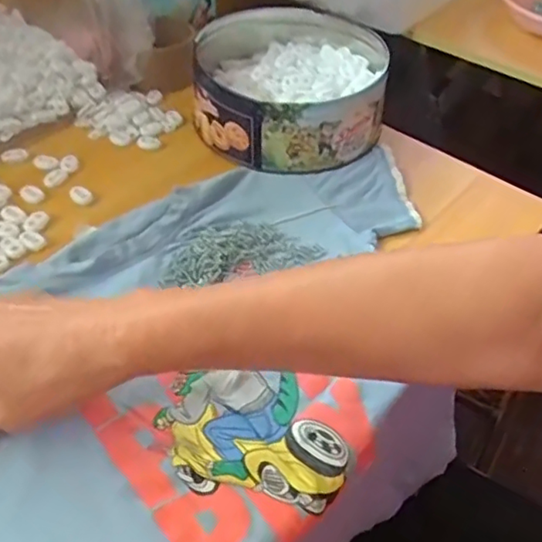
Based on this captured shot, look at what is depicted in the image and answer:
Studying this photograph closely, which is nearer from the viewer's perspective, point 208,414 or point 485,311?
point 485,311

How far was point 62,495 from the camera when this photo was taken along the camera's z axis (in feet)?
1.082

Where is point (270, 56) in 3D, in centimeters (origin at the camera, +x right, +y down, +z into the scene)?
(0.0, -22.4, 61.3)

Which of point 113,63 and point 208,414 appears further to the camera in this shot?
point 113,63

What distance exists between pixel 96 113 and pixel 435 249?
0.406 meters

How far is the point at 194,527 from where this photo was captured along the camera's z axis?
12.47 inches

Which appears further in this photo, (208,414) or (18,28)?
(18,28)

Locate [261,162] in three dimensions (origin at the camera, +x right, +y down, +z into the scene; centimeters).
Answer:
(-0.9, -9.8, 53.1)

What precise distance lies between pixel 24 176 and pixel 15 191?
20mm

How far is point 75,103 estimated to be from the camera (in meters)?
0.576

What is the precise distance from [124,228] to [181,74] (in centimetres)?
24.1

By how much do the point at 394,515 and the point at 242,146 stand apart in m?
0.330

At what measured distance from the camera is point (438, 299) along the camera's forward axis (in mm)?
292

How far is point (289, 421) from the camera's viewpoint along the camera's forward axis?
36.5 cm

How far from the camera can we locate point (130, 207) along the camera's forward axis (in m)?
0.493

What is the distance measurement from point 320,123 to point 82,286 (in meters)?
0.236

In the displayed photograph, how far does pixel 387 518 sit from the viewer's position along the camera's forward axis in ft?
1.503

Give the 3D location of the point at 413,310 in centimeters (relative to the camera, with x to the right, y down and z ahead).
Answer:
(7.1, 2.0, 29.4)

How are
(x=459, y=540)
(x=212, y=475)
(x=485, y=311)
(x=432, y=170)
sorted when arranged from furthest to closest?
(x=432, y=170) → (x=459, y=540) → (x=212, y=475) → (x=485, y=311)

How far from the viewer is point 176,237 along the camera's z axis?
465 millimetres

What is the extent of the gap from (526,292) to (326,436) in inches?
5.74

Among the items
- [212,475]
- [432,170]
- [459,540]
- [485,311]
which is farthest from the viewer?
[432,170]

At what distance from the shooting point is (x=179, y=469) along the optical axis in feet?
1.107
